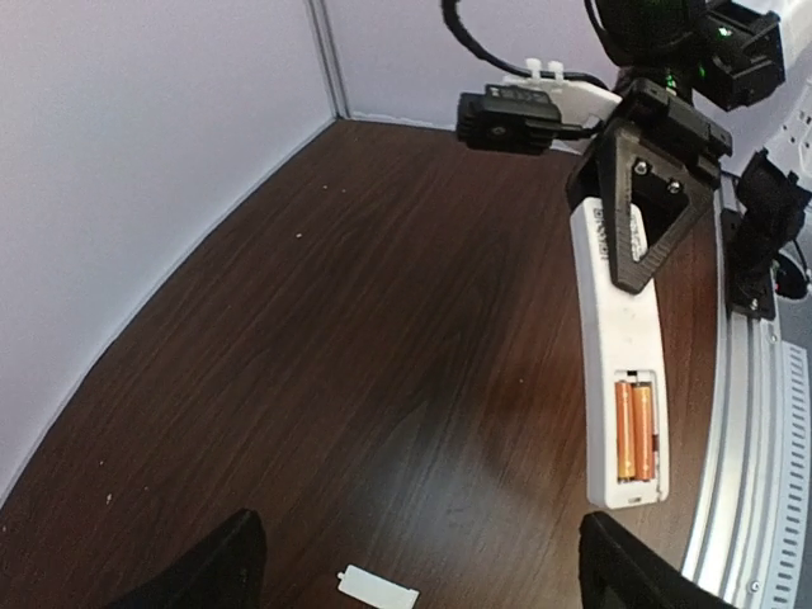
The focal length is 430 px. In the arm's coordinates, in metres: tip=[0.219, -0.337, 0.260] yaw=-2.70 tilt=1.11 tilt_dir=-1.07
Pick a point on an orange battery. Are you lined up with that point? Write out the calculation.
Orange battery: at (622, 387)
Spot straight below the gripper: (459, 588)
Gap right in the picture ≈ 0.083 m
Gap up in the picture ≈ 0.067 m
Picture right, in the arm's axes = (cos(yaw), sin(yaw)) = (cos(-2.70), sin(-2.70)) = (-0.904, -0.427)
Picture up, in the arm's axes = (-sin(yaw), cos(yaw)) = (0.427, -0.904)
Move = gap right × picture right + gap up × picture up = 0.083 × (-0.904, -0.427) + 0.067 × (0.427, -0.904) = (-0.046, -0.096) m
New position = tip + move = (0.219, -0.337) + (-0.046, -0.096) = (0.173, -0.433) m
Distance to move = √((-0.046)² + (-0.096)²) = 0.106 m
Lined up (within 0.02 m)? 0.106 ≥ 0.02, so no
